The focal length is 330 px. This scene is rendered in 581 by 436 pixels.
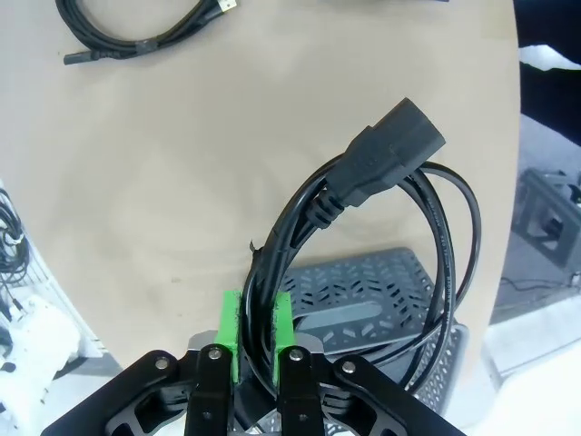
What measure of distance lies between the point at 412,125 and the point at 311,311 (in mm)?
231

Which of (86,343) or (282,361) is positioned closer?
(282,361)

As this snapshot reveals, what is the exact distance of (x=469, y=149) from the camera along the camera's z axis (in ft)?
0.957

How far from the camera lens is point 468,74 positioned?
253 mm

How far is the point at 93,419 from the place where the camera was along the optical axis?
6.7cm

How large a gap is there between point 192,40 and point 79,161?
6.73 inches

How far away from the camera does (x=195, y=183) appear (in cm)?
30.9

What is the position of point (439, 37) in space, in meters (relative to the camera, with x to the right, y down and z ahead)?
(0.131, -0.165, 0.237)

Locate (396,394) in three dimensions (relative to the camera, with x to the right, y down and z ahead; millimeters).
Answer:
(31, 49, 84)

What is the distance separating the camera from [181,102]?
0.269 metres

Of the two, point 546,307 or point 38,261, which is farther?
point 546,307

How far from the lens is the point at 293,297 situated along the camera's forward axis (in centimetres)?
32.2

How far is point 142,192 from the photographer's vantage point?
1.028 ft

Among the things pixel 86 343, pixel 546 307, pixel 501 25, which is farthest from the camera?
pixel 546 307

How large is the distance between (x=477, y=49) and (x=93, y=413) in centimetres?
35.4

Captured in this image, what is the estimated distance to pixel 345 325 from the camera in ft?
0.891

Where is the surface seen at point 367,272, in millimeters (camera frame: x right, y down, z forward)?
(79, 47, 331)

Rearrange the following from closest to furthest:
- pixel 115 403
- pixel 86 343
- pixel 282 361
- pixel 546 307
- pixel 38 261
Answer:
pixel 115 403 → pixel 282 361 → pixel 38 261 → pixel 86 343 → pixel 546 307

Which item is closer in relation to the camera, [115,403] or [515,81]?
[115,403]

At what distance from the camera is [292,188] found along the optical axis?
0.314 m

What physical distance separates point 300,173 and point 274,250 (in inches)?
7.35

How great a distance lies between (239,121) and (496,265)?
0.354 meters

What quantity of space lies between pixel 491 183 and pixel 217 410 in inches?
13.60
